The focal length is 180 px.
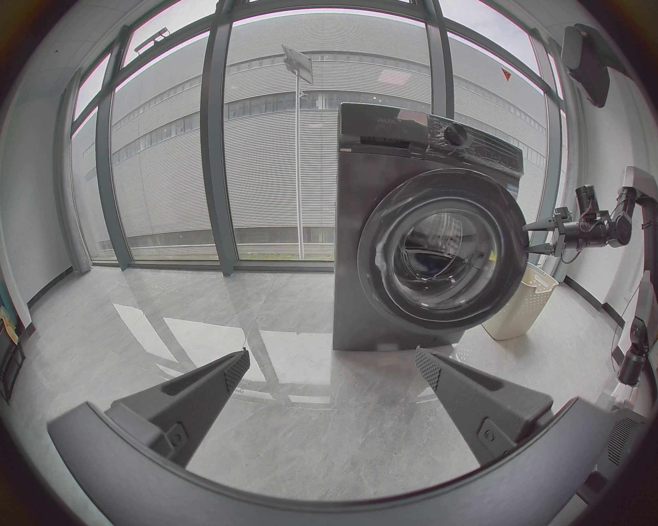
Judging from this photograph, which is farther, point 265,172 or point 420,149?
point 265,172

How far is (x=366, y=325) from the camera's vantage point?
1.991 feet

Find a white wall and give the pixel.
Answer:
[617,136]

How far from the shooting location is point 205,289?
107.0 cm

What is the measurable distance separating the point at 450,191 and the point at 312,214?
0.918 meters

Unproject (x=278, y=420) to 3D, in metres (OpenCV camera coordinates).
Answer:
(-0.160, 0.508, 0.437)

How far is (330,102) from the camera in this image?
0.850m

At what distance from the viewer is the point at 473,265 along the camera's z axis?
1.623ft

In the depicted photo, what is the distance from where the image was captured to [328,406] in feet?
1.601

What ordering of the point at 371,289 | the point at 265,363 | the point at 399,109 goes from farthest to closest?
1. the point at 265,363
2. the point at 371,289
3. the point at 399,109

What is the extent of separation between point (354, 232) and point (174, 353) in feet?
3.058

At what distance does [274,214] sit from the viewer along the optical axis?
1.195 meters

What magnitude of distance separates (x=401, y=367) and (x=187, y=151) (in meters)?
1.798

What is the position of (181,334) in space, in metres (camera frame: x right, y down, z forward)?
(-0.745, 0.370, 0.703)

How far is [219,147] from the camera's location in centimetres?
92.9

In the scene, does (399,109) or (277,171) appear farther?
(277,171)

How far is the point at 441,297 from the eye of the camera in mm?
539

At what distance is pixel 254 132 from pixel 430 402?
1.636 m
